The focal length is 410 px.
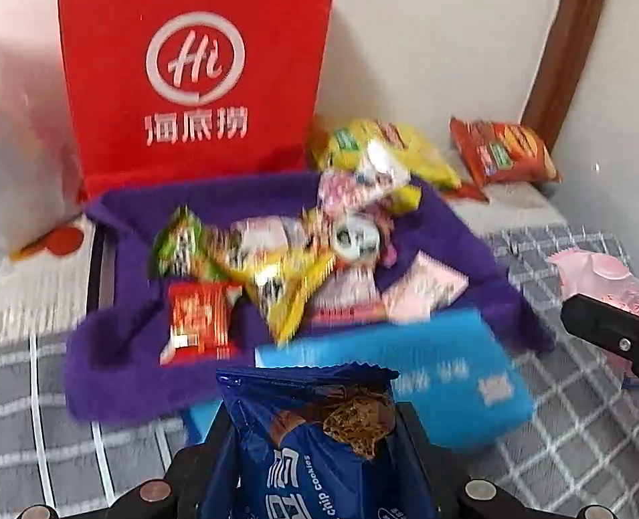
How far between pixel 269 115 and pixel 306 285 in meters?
0.183

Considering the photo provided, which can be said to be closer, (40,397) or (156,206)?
(40,397)

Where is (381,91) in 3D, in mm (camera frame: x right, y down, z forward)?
(86, -240, 545)

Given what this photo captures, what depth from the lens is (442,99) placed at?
58.6 cm

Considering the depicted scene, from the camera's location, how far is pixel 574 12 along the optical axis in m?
0.494

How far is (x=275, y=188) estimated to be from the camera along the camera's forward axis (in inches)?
15.83

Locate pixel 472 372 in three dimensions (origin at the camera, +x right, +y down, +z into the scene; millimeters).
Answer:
(91, 65, 227)

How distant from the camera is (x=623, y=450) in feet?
0.815

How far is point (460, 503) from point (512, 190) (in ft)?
1.886

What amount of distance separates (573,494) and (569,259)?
19.0 cm

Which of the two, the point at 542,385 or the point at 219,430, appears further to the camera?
the point at 542,385

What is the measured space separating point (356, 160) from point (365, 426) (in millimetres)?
382

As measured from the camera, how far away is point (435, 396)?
0.692 feet

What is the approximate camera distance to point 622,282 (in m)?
0.161

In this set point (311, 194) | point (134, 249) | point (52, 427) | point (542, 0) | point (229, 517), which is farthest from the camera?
point (542, 0)

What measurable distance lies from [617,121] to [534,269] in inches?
14.34

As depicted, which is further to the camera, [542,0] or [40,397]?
[542,0]

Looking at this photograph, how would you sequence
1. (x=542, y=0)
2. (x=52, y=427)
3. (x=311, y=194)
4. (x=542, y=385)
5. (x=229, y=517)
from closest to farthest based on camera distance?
(x=229, y=517)
(x=52, y=427)
(x=542, y=385)
(x=311, y=194)
(x=542, y=0)

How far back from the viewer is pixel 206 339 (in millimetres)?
257

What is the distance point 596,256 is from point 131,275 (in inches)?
12.68

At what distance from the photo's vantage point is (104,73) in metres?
0.285

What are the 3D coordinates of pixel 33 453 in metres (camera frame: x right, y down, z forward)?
(-0.183, 0.117, 0.193)

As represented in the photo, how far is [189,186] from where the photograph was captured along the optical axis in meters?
0.371
